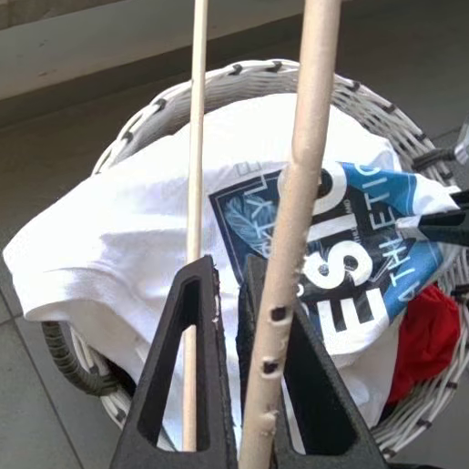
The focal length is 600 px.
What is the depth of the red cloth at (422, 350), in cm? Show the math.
Real size ~ 8.8 cm
Edges: (409, 391), (442, 292)
Size in pixels = sqrt((442 - 409)**2 + (391 - 292)**2) = 104 px
Distance from the camera = focal length * real size / size in pixels = 600 * 8.8 / 104 = 50.8 cm
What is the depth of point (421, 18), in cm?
102.4
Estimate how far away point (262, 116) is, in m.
0.428
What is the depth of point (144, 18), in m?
0.669
